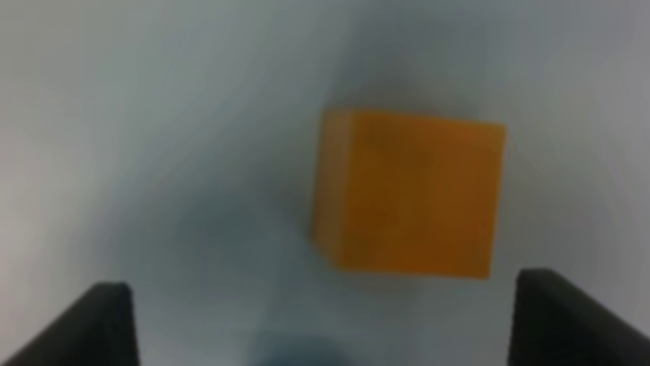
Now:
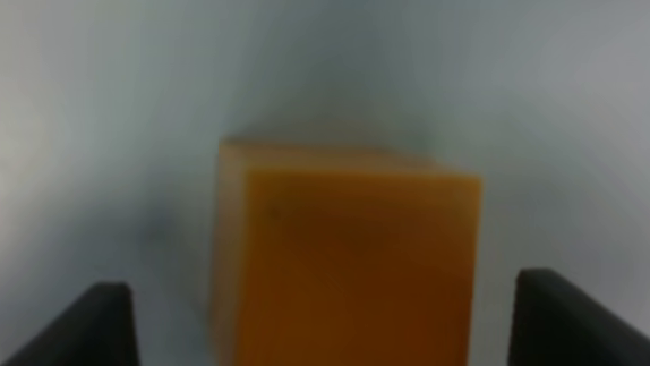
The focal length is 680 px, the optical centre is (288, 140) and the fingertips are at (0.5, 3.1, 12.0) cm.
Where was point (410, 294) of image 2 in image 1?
[455, 196]
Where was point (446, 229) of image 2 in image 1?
[480, 157]
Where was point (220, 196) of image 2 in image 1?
[323, 147]
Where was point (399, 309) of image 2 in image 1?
[448, 205]
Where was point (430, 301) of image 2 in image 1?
[468, 202]
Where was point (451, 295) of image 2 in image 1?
[482, 199]
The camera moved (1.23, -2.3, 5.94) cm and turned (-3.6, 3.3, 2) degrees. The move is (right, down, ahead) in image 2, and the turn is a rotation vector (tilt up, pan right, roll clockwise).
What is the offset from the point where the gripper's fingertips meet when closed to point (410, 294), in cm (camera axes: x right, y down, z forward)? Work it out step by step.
In image 1: (455, 196)
Lens distortion: small
With the camera's turn undone = (455, 196) rotated by (3.6, -3.3, -2) degrees = (415, 148)
Parallax in y = 148 - 294 = -146 px
Pixels from centre = 148 - 140 = 8 px
Depth = (focal length * move down - pixels from centre * move ahead) / parallax = (680 * (-2.3) - 8 * 5.94) / (-146) = (-1564 - 47.52) / (-146) = -1611.52 / (-146) = 11.0 cm
Right of the camera = (x - centre x) * depth / focal length = (410 - 288) * 11.0 / 680 = 2.0 cm
Down from the camera = (y - centre y) * depth / focal length = (294 - 140) * 11.0 / 680 = 2.5 cm
Offset = (right, down, depth) - fingertips = (2.0, 2.5, 11.0) - (0.5, 3.1, 12.0) = (1.5, -0.6, -1.0) cm
Would the fingertips close on that exact spot? yes
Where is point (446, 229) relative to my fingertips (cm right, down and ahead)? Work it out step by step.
In image 1: (480, 157)
Lens distortion: small
With the camera's turn undone = (480, 157) rotated by (3.6, -3.3, -2) degrees = (438, 108)
Parallax in y = 108 - 229 = -121 px
Pixels from centre = 108 - 140 = -32 px
Depth = (focal length * move down - pixels from centre * move ahead) / parallax = (680 * (-2.3) - (-32) * 5.94) / (-121) = (-1564 - (-190.08)) / (-121) = -1373.92 / (-121) = 11.4 cm
Right of the camera = (x - centre x) * depth / focal length = (446 - 288) * 11.4 / 680 = 2.6 cm
Down from the camera = (y - centre y) * depth / focal length = (229 - 140) * 11.4 / 680 = 1.5 cm
Offset = (right, down, depth) - fingertips = (2.6, 1.5, 11.4) - (0.5, 3.1, 12.0) = (2.1, -1.6, -0.6) cm
Would the fingertips close on that exact spot? maybe
